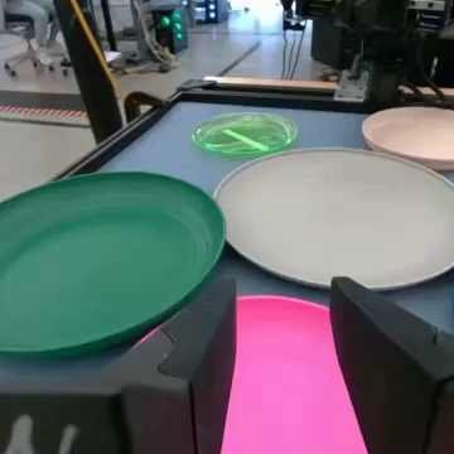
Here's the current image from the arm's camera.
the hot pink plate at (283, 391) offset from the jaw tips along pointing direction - 112 mm
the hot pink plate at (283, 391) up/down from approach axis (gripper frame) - down by 129 mm
